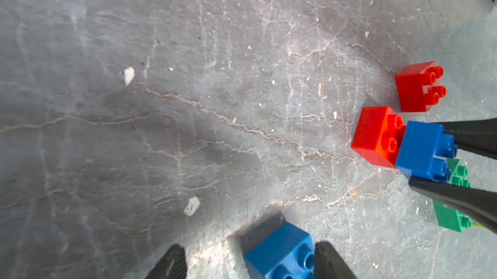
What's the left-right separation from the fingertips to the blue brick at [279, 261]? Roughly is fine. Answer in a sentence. The lateral offset of the blue brick at [279, 261] from the gripper fingertips is 15 mm right.
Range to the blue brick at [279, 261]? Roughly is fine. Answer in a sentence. The photo places the blue brick at [279, 261] at a depth of 115 mm.
